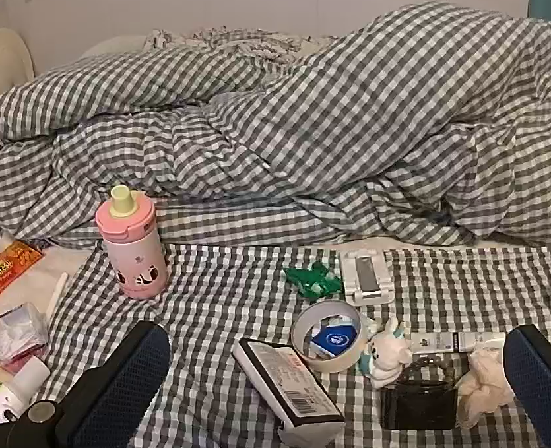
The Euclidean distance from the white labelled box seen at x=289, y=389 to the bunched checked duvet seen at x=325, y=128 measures 33.0 cm.
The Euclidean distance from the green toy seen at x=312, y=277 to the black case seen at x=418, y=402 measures 22.3 cm.
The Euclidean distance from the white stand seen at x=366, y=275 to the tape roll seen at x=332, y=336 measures 11.6 cm.
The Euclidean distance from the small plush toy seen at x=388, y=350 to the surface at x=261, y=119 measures 33.2 cm.
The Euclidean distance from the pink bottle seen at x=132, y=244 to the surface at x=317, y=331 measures 26.0 cm.
